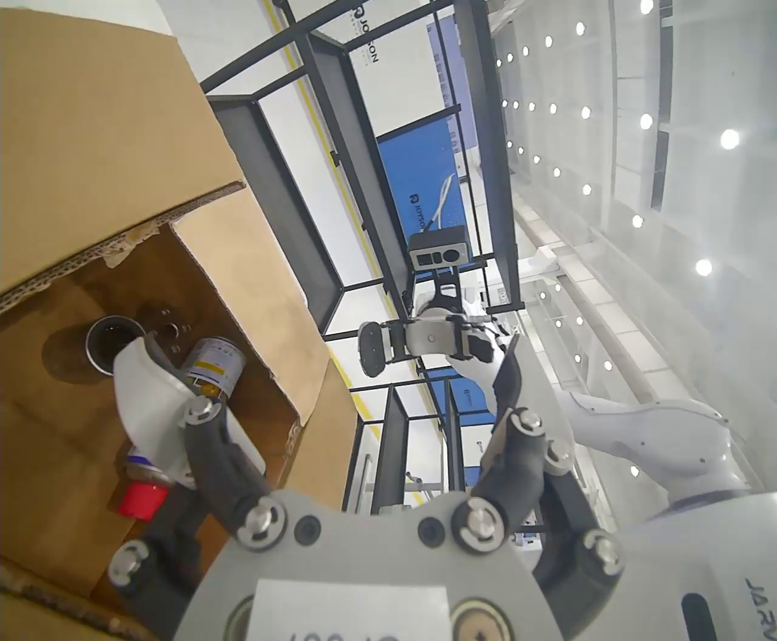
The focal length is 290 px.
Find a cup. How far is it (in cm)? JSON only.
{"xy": [112, 342], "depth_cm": 23.4}
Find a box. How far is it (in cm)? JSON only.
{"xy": [91, 121], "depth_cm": 15.0}
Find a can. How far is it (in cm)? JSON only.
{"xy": [213, 367], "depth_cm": 32.6}
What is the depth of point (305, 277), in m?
1.078
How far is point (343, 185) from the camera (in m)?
2.861
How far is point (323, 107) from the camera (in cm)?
62.7
